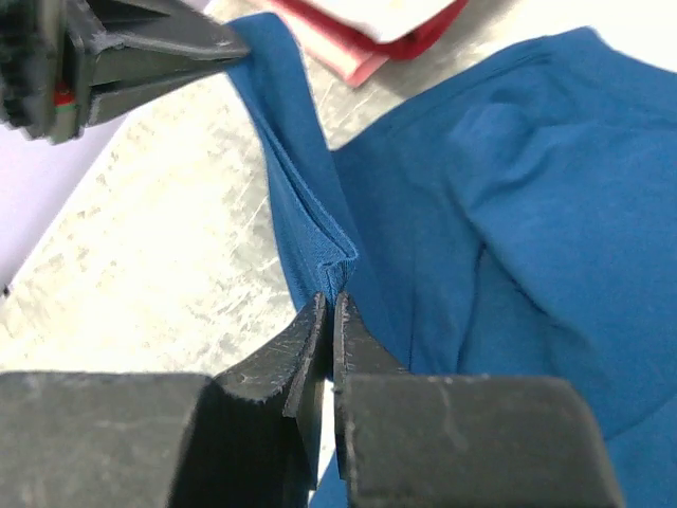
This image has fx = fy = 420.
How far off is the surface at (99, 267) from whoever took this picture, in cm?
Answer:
About 38.5 centimeters.
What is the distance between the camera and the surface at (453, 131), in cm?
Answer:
About 24.6 centimeters.
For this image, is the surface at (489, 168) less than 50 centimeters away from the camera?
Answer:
Yes.
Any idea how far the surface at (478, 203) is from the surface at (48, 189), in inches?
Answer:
About 17.5 inches.
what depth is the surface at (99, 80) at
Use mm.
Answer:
About 155 millimeters.
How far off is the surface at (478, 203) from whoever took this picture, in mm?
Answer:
About 242 millimeters.
